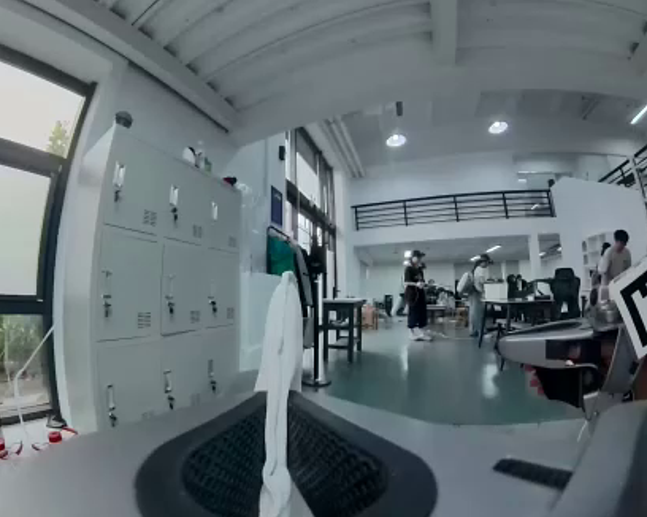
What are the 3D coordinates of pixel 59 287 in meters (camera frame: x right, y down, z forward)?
(-1.400, 0.139, 0.814)

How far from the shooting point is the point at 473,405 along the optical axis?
5.518 feet

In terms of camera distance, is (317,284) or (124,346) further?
(317,284)

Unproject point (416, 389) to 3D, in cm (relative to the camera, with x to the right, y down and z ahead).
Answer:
(91.8, 121.7, 208.7)

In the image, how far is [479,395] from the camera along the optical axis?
1.844 metres

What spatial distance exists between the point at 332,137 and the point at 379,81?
178.49 inches

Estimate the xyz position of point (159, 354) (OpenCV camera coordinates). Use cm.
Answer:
(-72.6, 43.4, 86.8)

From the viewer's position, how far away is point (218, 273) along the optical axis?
1.301 meters

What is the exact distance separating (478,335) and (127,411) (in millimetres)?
5339

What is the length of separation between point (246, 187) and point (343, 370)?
2.197 m

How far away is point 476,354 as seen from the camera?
3172 mm

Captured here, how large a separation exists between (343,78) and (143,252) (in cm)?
196.9

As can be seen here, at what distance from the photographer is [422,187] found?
260.34 inches

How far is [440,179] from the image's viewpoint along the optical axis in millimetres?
6529

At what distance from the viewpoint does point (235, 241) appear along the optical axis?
148.0 centimetres

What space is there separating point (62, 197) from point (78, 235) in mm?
543

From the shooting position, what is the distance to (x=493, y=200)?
20.299 feet

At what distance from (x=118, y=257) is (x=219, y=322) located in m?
0.700

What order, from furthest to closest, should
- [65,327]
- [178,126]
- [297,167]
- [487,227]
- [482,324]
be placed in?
[487,227]
[297,167]
[482,324]
[178,126]
[65,327]

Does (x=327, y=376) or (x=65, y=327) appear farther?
(x=327, y=376)

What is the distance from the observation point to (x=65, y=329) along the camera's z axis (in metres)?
0.677

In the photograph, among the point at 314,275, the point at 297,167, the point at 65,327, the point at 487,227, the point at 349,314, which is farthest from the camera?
the point at 487,227

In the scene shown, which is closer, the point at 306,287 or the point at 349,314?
the point at 306,287
